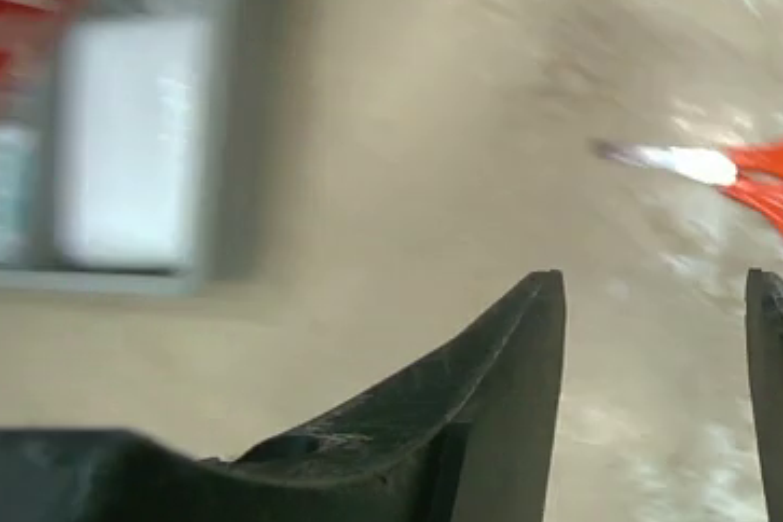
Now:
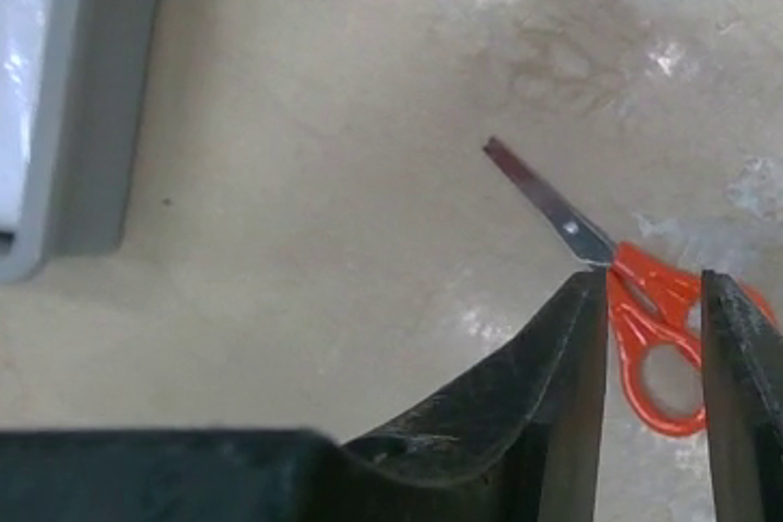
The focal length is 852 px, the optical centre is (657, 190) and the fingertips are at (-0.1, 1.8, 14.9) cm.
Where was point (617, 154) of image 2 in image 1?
[619, 145]
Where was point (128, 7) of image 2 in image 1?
[246, 91]
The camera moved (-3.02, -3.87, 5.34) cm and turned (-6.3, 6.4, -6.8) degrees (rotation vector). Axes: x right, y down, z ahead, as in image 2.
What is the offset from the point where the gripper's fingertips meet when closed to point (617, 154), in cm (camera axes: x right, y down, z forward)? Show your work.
Match in image 1: (619, 145)
Lens distortion: small
With the camera's turn undone = (619, 145) rotated by (6.3, -6.4, 6.8) degrees = (533, 39)
Parallax in y = 39 - 154 = -115 px
Pixels from centre = 39 - 190 = -151 px
Depth = (focal length * move down - pixels from centre * move ahead) / parallax = (852 * (-3.87) - (-151) * 5.34) / (-115) = (-3297.24 - (-806.34)) / (-115) = -2490.9 / (-115) = 21.7 cm
Right of the camera = (x - centre x) * depth / focal length = (617 - 657) * 21.7 / 852 = -1.0 cm
Down from the camera = (y - centre y) * depth / focal length = (154 - 190) * 21.7 / 852 = -0.9 cm
Offset = (right, down, depth) - fingertips = (-1.0, -0.9, 21.7) - (-0.1, 1.8, 14.9) = (-0.9, -2.7, 6.8) cm
Between the fingers? no
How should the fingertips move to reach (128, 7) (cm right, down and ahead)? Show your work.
Match in image 1: (246, 91)
Lens distortion: small
With the camera's turn undone = (246, 91) rotated by (6.3, -6.4, 6.8) degrees = (132, -74)
Parallax in y = -74 - 7 = -81 px
Pixels from centre = -74 - 190 = -264 px
Depth = (focal length * move down - pixels from centre * move ahead) / parallax = (852 * (-3.87) - (-264) * 5.34) / (-81) = (-3297.24 - (-1409.76)) / (-81) = -1887.48 / (-81) = 23.3 cm
Right of the camera ~ -14.7 cm
Down from the camera ~ -5.1 cm
Offset = (right, down, depth) - fingertips = (-14.7, -5.1, 23.3) - (-0.1, 1.8, 14.9) = (-14.6, -6.9, 8.4) cm
Between the fingers? no
